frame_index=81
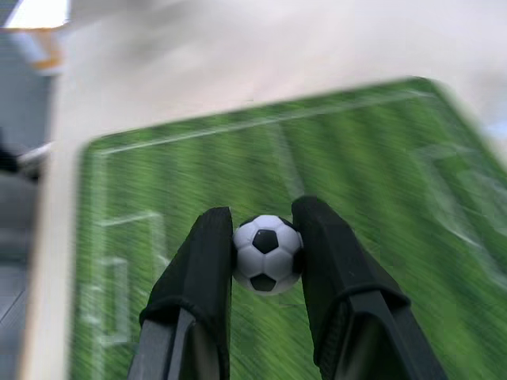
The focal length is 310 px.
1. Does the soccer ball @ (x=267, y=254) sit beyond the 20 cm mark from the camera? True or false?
False
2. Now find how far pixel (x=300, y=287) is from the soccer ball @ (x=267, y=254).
6.7 cm
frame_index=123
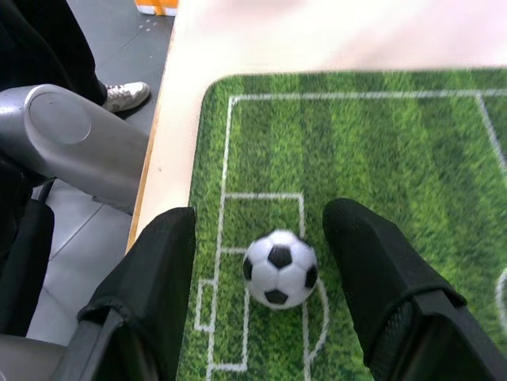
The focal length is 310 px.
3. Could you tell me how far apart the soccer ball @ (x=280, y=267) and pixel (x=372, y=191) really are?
4.8 cm
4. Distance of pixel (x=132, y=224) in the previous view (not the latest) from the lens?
16.2 cm
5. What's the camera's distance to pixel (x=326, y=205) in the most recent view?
10.9 cm
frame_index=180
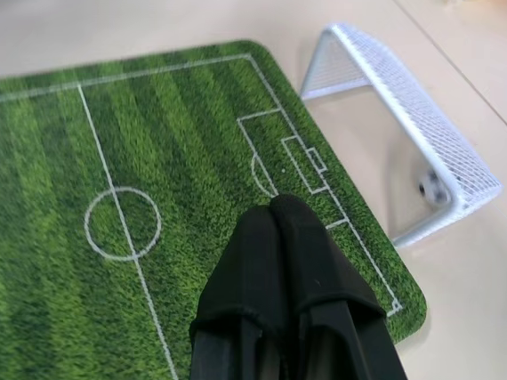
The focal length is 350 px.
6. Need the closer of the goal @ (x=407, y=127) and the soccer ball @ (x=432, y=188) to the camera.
The goal
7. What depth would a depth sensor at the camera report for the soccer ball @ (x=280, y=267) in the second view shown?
8.9 cm
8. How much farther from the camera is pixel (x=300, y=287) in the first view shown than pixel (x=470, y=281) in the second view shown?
4.3 cm
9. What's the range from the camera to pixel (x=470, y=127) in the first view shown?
18.8 cm
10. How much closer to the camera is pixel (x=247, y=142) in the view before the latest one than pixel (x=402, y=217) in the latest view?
6.7 cm
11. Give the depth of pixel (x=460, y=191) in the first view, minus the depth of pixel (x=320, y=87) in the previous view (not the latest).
3.0 cm
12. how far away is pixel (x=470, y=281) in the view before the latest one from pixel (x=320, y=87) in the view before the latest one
9.1 cm
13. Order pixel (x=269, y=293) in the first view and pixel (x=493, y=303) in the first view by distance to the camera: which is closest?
Pixel (x=269, y=293) in the first view
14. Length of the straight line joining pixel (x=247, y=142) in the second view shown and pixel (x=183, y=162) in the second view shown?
2.7 cm
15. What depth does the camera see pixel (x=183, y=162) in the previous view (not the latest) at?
12.7 cm
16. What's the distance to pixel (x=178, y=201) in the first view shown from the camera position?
16.9 cm
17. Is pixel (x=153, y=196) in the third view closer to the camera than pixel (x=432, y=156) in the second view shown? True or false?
False
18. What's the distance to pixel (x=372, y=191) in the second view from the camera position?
11.3 cm
